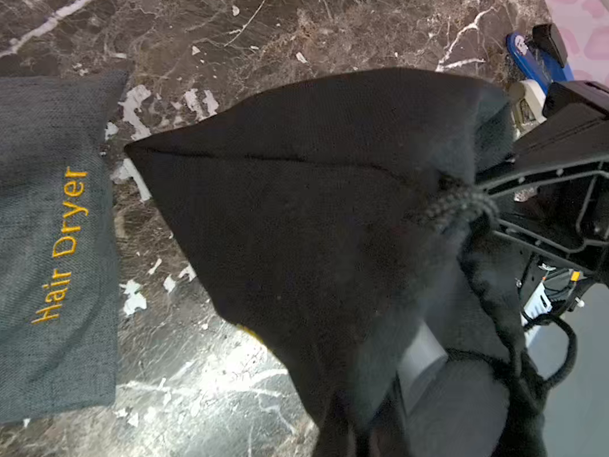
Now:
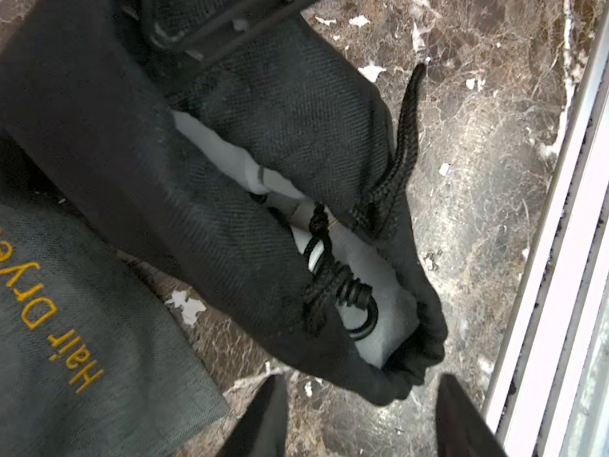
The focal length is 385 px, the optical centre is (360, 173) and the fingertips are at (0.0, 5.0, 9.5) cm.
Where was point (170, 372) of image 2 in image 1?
[91, 344]
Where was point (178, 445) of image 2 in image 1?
[54, 412]
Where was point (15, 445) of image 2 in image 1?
out of view
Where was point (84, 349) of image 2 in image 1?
[64, 291]
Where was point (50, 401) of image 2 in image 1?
[17, 319]
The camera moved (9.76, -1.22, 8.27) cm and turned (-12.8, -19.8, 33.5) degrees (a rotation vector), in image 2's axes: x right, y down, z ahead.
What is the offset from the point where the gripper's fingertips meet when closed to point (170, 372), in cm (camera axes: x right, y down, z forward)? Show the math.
In image 1: (91, 344)
Lens distortion: small
Corrected for the turn = (91, 344) rotated by (12.8, 19.8, -33.5) degrees = (349, 300)
Parallax in x = 349 − 170 = 179 px
Pixels from centre = 349 − 360 = -11 px
Depth = (focal length × move right − pixels from centre × move ahead) / parallax = (385 × 9.76 − (-11) × 8.27) / 179 = (3757.6 − (-90.97)) / 179 = 3848.57 / 179 = 21.5 cm
Right of the camera ≈ -10.6 cm
Down from the camera ≈ 10.4 cm
Offset = (right, down, depth) − fingertips = (-10.6, 10.4, 21.5) − (0.0, 5.0, 9.5) = (-10.6, 5.4, 12.0) cm
Between the fingers? no
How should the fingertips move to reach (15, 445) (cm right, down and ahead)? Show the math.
In image 1: out of view, so can't triangulate
Depth by eye ≈ 17.2 cm
Right of the camera ≈ -15.5 cm
Down from the camera ≈ 11.4 cm
Offset = (right, down, depth) − fingertips = (-15.5, 11.4, 17.2) − (0.0, 5.0, 9.5) = (-15.5, 6.4, 7.7) cm
Between the fingers? no
